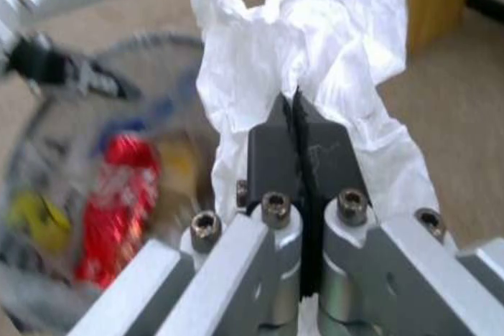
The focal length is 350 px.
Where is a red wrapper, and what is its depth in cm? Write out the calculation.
Position in the image: (119, 209)
Edge pixels: (88, 202), (147, 221)
Apparent size = √((147 − 88)² + (221 − 202)²) = 62 px
Actual size ≈ 6.4 cm
Distance = focal length × actual size ÷ apparent size = 350 × 6.4 ÷ 62 = 36.1 cm
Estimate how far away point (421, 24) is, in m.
1.10
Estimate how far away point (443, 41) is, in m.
1.14
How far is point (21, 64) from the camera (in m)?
0.32
